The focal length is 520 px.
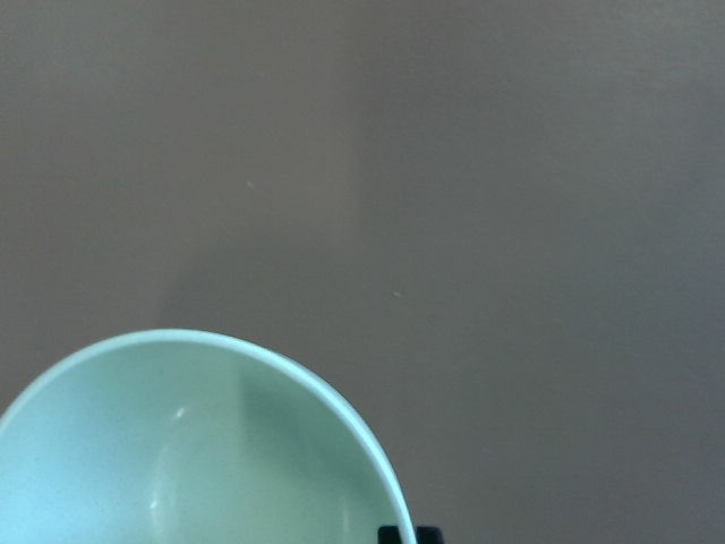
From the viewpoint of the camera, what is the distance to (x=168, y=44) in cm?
30.5

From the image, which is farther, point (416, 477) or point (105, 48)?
point (105, 48)

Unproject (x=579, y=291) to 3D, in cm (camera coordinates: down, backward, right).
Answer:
(0.9, -22.0, 9.0)

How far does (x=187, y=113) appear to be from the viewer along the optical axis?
293 millimetres

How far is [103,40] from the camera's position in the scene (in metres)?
0.320

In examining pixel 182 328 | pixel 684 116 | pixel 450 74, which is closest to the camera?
pixel 684 116

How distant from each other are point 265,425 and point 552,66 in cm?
20.0

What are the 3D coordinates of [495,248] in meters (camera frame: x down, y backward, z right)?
(-0.010, -0.232, 0.058)

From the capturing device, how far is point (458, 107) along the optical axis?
0.814 feet

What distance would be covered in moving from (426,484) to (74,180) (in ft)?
0.853

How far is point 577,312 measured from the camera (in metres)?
0.219

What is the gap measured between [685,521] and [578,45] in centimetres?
20.2

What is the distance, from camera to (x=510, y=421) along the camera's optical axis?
220 mm

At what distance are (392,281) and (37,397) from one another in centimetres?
14.6

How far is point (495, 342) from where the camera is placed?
0.742 ft

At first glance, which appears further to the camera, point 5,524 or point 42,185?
point 42,185

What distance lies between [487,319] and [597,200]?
69 mm

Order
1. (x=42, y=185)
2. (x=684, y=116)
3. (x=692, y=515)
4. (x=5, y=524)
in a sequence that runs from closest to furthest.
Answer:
1. (x=5, y=524)
2. (x=692, y=515)
3. (x=684, y=116)
4. (x=42, y=185)

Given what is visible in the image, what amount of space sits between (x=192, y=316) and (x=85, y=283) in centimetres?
7.3

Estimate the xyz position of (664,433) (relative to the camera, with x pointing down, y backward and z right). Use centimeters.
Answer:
(6.3, -20.3, 11.7)

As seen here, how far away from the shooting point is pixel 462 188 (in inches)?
9.49

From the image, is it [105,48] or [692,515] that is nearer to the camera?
[692,515]

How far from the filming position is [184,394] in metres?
0.198
